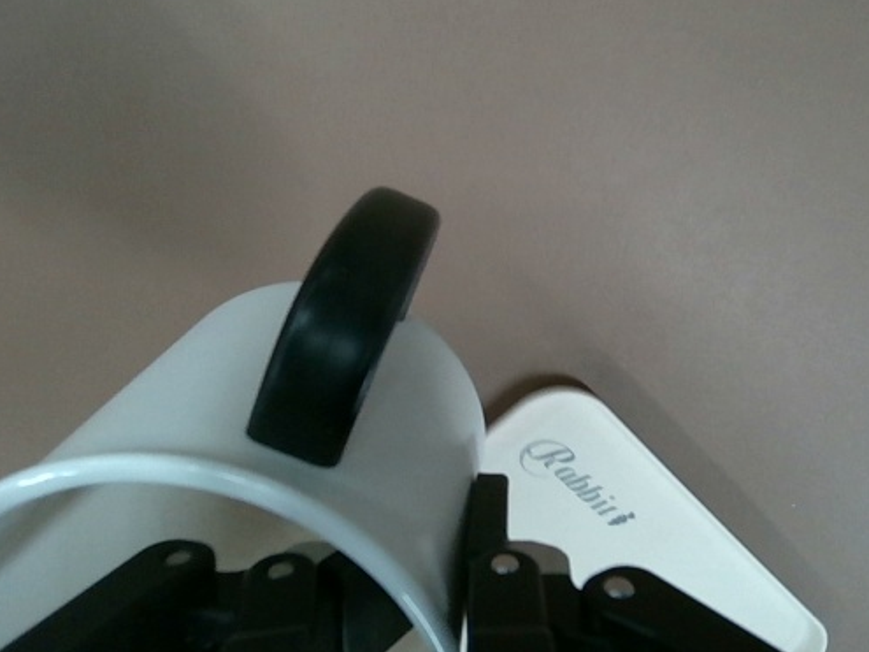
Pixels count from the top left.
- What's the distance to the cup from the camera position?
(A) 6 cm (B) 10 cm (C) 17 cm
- (B)
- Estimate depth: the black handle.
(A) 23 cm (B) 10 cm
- (B)
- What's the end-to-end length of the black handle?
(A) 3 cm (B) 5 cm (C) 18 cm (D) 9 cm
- (B)
